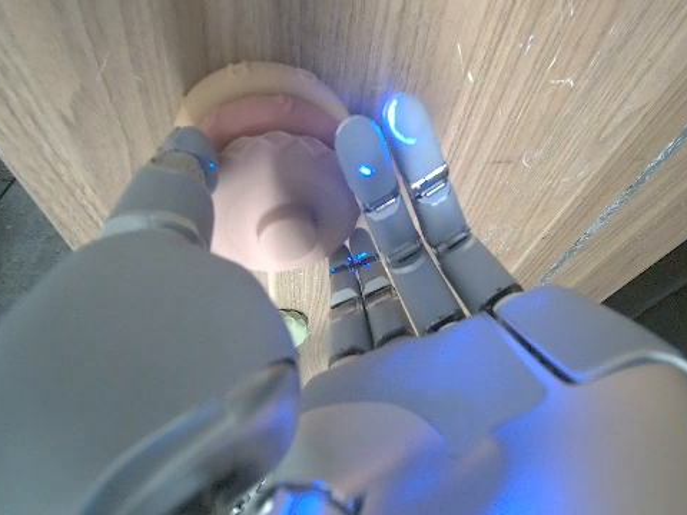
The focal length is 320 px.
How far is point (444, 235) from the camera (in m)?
0.117
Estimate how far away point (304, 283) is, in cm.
28.2
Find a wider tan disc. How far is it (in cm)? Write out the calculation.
Pixel: (245, 86)
Opposite edges: (185, 95), (329, 89)
Span in the image = sqrt((329 - 185)^2 + (95 - 89)^2) = 144 px
Actual span ≈ 6.1 cm
Distance = focal length * actual span / span in the image = 320 * 6.1 / 144 = 13.6 cm
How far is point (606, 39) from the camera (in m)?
0.186
